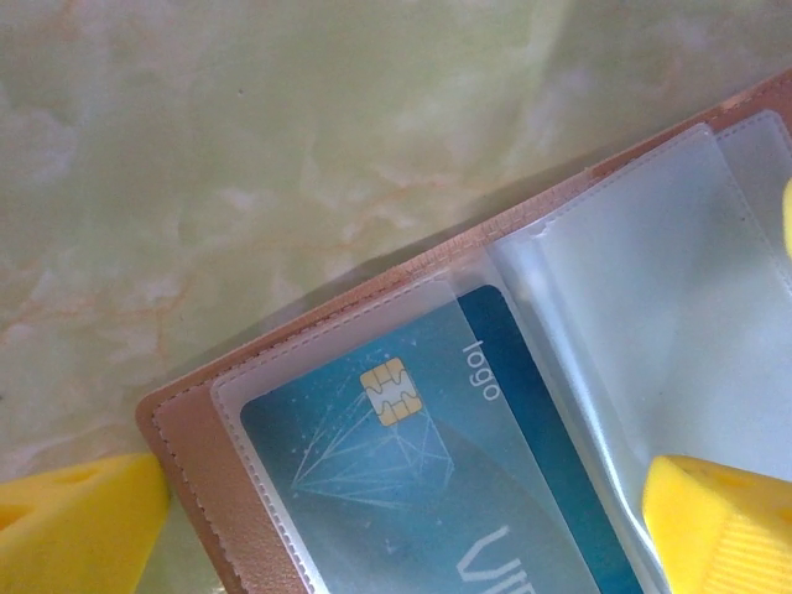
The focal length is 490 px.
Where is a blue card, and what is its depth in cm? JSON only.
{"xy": [408, 475], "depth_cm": 9.3}
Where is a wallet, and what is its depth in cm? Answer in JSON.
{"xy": [452, 430], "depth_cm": 9.4}
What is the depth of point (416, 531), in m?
0.093
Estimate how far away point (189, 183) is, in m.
0.096
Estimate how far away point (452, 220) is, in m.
0.102
